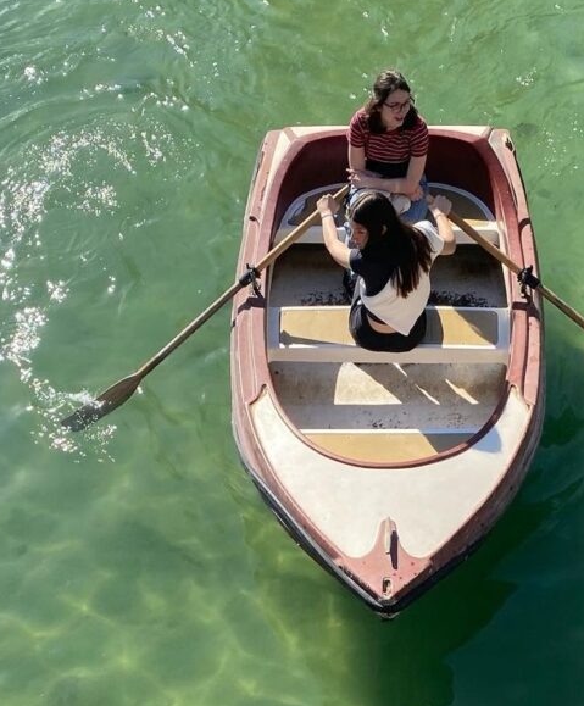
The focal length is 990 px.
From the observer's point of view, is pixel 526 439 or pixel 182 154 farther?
pixel 182 154

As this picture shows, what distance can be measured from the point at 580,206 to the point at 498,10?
319cm

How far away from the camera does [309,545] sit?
616 centimetres

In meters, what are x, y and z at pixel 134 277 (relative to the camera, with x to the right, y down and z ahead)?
(-1.42, -0.68, 9.06)

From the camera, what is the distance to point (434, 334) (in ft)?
24.7

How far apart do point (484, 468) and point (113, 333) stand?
3842mm

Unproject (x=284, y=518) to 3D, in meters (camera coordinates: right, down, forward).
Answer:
(-0.04, 1.07, 6.34)

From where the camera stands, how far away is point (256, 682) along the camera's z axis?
6.76 metres

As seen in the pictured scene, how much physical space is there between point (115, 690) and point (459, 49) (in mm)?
7511

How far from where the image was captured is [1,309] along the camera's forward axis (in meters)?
8.92

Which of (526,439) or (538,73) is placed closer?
(526,439)

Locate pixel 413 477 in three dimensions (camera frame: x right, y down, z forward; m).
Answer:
(0.76, 0.78, 6.13)

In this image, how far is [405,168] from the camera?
7586 mm

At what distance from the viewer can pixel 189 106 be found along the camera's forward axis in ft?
34.2

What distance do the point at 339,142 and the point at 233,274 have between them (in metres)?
1.54

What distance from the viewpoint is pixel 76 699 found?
682cm

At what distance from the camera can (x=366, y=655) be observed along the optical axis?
6.79m

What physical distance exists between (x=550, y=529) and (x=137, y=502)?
3.14 meters

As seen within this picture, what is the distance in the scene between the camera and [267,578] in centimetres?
720

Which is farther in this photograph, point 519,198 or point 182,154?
point 182,154

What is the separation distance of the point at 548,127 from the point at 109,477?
561 centimetres

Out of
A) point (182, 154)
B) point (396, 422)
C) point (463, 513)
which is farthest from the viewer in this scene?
point (182, 154)

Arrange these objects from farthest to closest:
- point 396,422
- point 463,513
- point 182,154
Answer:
point 182,154 → point 396,422 → point 463,513
